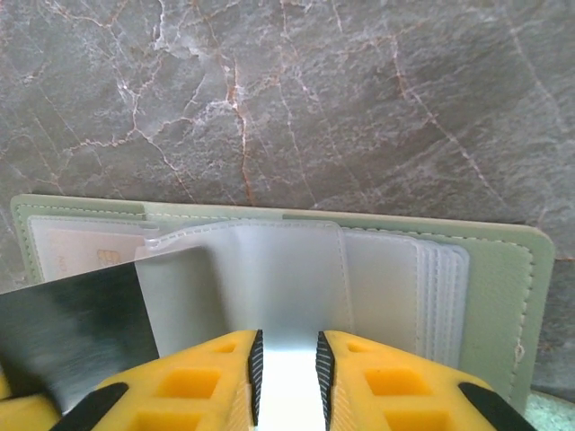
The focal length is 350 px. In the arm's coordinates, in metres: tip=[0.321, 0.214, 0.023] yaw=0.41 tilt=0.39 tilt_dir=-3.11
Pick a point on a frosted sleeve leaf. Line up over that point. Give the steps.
Frosted sleeve leaf: pixel (269, 278)
Where the gripper would land: (294, 341)
Gap right in the picture ≈ -0.008 m
Gap up in the picture ≈ 0.018 m
Picture right, in the arm's axes = (cos(yaw), sin(yaw)) = (cos(0.41), sin(0.41)) = (0.917, 0.399)
Picture up, in the arm's axes = (-sin(yaw), cos(yaw)) = (-0.399, 0.917)
Move = gap right · picture right + gap up · picture up = -0.008 · (0.917, 0.399) + 0.018 · (-0.399, 0.917) = (-0.015, 0.013) m
Target = tip + move = (0.321, 0.214) + (-0.015, 0.013) = (0.306, 0.227) m
Distance to move = √((-0.015)² + 0.013²) = 0.01985 m
Already lined up (within 0.02 m)? 0.01985 < 0.02, so yes
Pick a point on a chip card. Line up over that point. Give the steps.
Chip card: pixel (81, 256)
Where the gripper would land: (294, 341)
Gap right in the picture ≈ -0.076 m
Gap up in the picture ≈ 0.012 m
Picture right, in the arm's axes = (cos(yaw), sin(yaw)) = (cos(0.41), sin(0.41)) = (0.917, 0.399)
Picture up, in the arm's axes = (-sin(yaw), cos(yaw)) = (-0.399, 0.917)
Move = gap right · picture right + gap up · picture up = -0.076 · (0.917, 0.399) + 0.012 · (-0.399, 0.917) = (-0.074, -0.019) m
Target = tip + move = (0.321, 0.214) + (-0.074, -0.019) = (0.247, 0.195) m
Distance to move = √((-0.074)² + (-0.019)²) = 0.076 m
Already lined up (within 0.02 m)? 0.076 ≥ 0.02, so no
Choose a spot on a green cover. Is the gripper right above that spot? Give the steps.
Green cover: pixel (494, 297)
Where the gripper would land: (294, 341)
Gap right in the picture ≈ 0.046 m
Gap up in the picture ≈ 0.019 m
Picture right, in the arm's axes = (cos(yaw), sin(yaw)) = (cos(0.41), sin(0.41)) = (0.917, 0.399)
Picture up, in the arm's axes = (-sin(yaw), cos(yaw)) = (-0.399, 0.917)
Move = gap right · picture right + gap up · picture up = 0.046 · (0.917, 0.399) + 0.019 · (-0.399, 0.917) = (0.035, 0.036) m
Target = tip + move = (0.321, 0.214) + (0.035, 0.036) = (0.356, 0.250) m
Distance to move = √(0.035² + 0.036²) = 0.050 m
Lined up (within 0.02 m)? 0.050 ≥ 0.02, so no
